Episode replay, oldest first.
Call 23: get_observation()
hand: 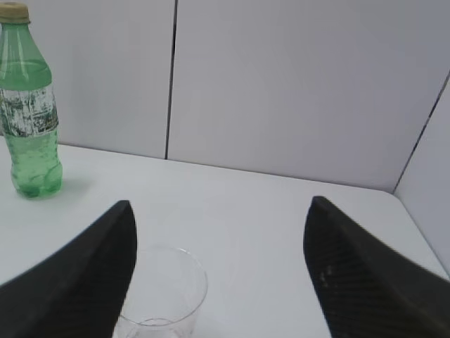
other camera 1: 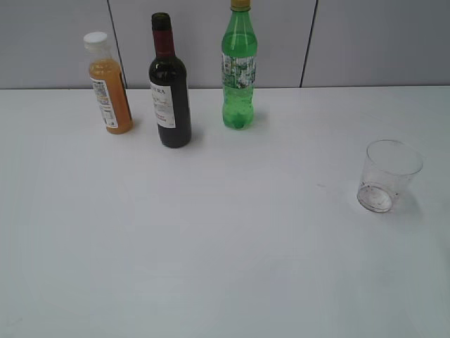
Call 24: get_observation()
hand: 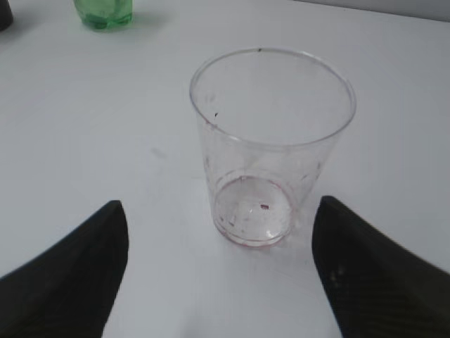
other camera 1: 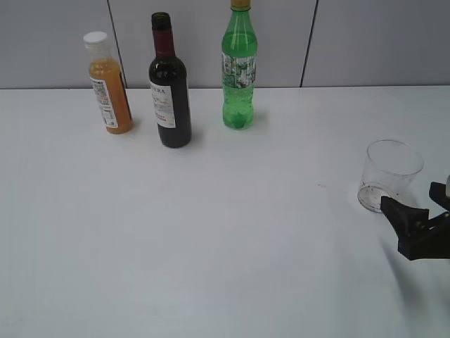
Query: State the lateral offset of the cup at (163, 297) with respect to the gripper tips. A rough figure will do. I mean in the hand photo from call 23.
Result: Left: 57 millimetres
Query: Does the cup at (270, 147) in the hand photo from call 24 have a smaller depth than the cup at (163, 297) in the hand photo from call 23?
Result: Yes
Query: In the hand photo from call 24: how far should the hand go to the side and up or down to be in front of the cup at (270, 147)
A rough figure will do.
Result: Right: 19 millimetres, up: 22 millimetres
